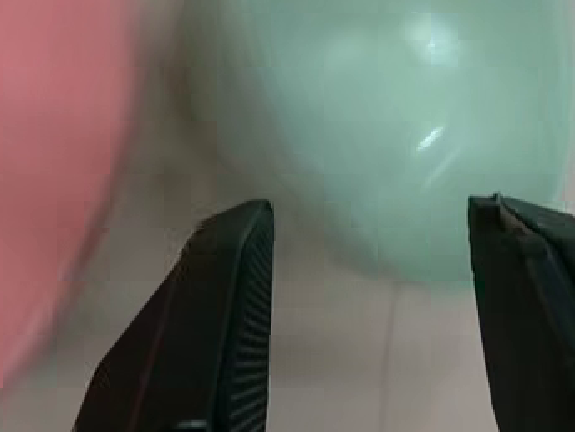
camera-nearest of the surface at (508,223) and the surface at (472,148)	The surface at (508,223)
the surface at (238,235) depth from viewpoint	7.8 centimetres
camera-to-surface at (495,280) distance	8.5 centimetres
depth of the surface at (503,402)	8.3 centimetres
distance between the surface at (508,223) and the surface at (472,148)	13.0 centimetres
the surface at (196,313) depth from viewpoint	7.1 centimetres
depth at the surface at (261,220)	8.9 centimetres
